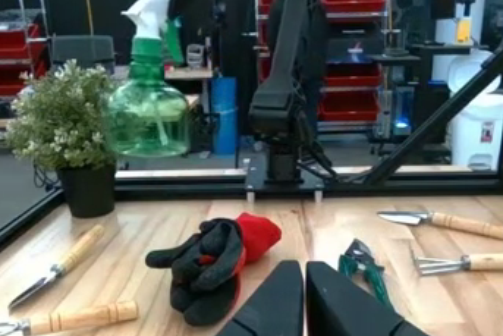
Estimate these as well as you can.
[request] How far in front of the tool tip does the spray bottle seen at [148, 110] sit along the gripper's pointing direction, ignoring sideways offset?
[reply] Approx. 37 centimeters.
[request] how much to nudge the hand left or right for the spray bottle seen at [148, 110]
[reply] Left: 12 centimeters.
